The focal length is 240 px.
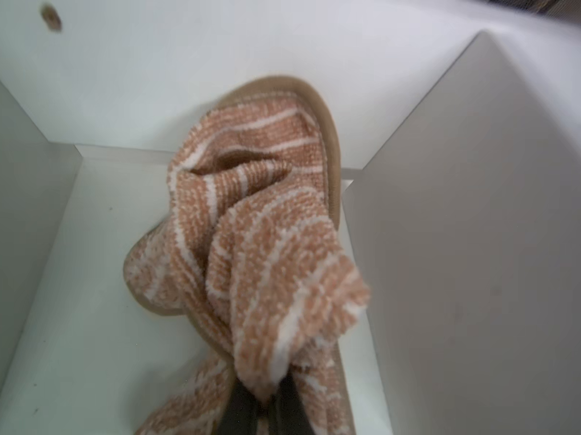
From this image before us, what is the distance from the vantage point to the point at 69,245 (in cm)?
11.8

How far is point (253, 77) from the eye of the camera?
0.306ft

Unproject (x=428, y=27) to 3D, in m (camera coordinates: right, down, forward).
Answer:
(0.045, -0.059, 0.084)

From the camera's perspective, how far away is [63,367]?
0.341 ft

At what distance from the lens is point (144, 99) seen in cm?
9.9

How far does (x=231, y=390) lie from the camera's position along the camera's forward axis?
0.072 metres

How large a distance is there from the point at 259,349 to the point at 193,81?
0.096 m

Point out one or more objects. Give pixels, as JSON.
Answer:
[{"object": "cloth", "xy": [260, 245]}]

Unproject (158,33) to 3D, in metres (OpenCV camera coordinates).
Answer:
(-0.046, -0.060, 0.080)

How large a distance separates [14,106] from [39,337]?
99 mm

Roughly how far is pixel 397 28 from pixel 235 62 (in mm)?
56

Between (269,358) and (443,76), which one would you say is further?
(443,76)

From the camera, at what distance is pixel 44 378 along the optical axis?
0.331ft

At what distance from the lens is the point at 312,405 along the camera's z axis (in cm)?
7.7

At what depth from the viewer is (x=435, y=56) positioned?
93mm

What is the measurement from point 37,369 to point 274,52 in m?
0.165

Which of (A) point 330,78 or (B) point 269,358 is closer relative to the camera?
(B) point 269,358

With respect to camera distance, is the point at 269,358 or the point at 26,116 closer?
the point at 269,358
